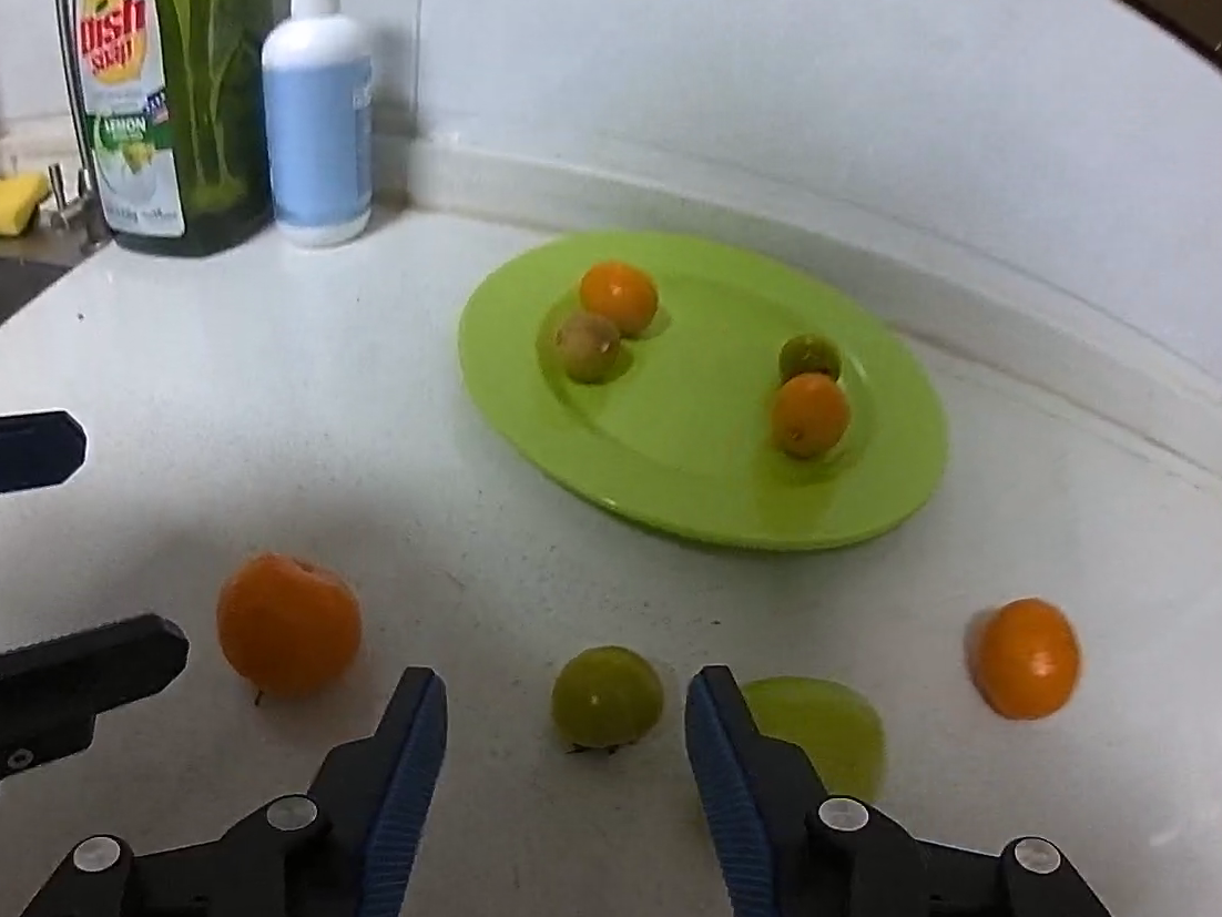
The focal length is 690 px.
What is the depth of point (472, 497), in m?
0.244
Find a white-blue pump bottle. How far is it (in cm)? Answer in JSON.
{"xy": [318, 104], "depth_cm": 29.5}
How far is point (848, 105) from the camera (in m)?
0.304
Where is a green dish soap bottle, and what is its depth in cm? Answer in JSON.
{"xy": [174, 71], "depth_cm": 26.2}
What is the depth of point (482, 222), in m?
0.401
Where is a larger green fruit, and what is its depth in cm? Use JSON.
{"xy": [823, 731], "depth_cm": 14.5}
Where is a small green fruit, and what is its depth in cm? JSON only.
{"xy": [607, 698], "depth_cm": 17.1}
